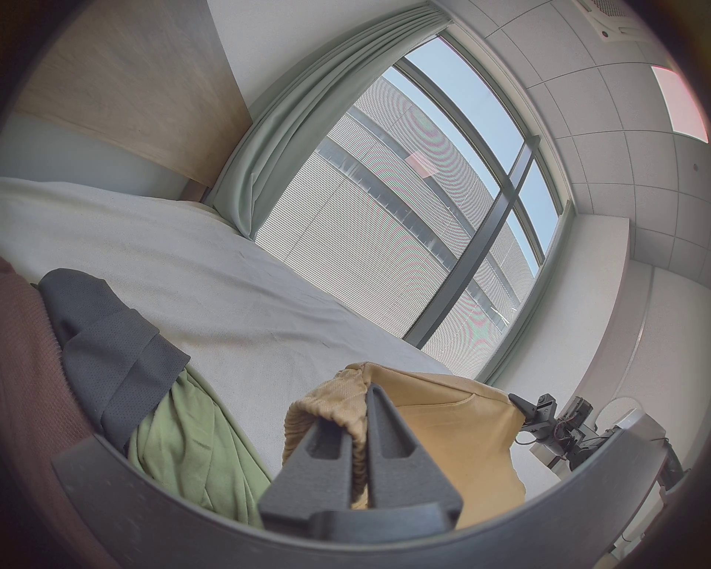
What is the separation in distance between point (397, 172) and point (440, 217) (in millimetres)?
450

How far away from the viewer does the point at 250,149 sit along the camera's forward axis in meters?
0.650

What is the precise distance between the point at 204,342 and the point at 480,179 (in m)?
1.877

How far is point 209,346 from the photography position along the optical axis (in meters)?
0.187

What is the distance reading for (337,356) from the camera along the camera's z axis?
1.367ft

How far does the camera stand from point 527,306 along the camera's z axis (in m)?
1.506

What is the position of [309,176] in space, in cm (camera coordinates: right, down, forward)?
(-24.7, -58.7, 93.9)

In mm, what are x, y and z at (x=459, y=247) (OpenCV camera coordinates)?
(815, -293, 1375)

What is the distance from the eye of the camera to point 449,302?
51.21 inches

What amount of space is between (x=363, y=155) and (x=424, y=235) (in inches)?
25.93

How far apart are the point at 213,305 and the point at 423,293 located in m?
1.330

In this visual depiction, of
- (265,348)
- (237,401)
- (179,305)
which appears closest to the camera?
(237,401)

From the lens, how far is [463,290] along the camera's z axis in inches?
51.75

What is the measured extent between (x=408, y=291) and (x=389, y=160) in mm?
879

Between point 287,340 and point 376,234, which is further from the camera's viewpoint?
point 376,234

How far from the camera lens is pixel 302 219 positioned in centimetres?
99.2

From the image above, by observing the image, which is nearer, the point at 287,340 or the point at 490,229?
the point at 287,340

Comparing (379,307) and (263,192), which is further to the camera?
(379,307)

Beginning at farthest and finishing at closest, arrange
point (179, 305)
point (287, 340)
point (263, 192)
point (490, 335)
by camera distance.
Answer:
point (490, 335)
point (263, 192)
point (287, 340)
point (179, 305)

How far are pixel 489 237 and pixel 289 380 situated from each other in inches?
63.00

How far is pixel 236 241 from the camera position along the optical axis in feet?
2.136

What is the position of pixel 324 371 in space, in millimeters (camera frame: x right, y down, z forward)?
(-56, 156, 325)

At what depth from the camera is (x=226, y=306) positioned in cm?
27.7
